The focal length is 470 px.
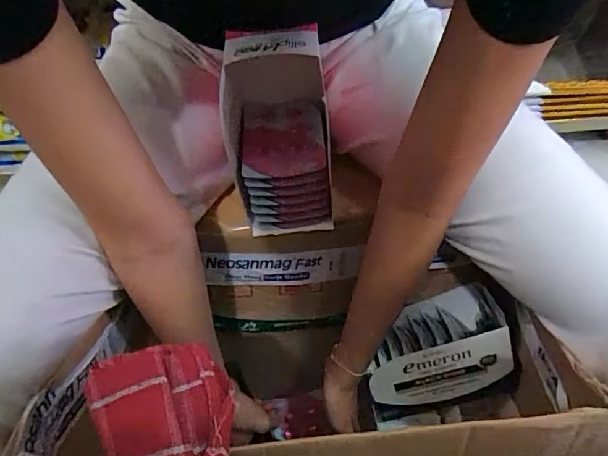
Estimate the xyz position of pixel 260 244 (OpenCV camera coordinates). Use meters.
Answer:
(-0.048, 0.018, 0.519)

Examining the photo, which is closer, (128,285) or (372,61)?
(128,285)

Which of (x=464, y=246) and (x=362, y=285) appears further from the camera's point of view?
(x=362, y=285)

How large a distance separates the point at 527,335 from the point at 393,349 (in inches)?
6.09

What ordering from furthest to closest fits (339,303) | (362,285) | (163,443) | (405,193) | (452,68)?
(339,303) → (362,285) → (405,193) → (452,68) → (163,443)

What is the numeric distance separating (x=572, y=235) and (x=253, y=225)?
0.29 meters

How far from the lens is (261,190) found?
46.1 centimetres

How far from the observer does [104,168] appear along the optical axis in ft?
1.02

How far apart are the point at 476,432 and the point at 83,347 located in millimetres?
309

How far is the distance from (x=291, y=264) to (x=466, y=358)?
229 mm

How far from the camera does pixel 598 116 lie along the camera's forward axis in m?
1.04

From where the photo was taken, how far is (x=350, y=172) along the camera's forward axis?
50.8 centimetres

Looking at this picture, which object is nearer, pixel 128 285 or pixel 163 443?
pixel 163 443

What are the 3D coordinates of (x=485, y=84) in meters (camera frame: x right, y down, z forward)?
(0.114, -0.091, 0.299)

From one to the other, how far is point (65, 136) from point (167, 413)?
0.18m

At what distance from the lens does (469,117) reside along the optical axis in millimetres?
318

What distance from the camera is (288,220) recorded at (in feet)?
1.59

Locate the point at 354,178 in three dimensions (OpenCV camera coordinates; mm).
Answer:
(55, -53, 509)

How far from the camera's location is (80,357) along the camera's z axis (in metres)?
0.39

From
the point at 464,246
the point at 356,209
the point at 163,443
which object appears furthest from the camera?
the point at 356,209

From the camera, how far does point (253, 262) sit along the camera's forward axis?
52.9 centimetres

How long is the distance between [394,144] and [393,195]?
0.292 feet

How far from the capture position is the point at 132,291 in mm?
401
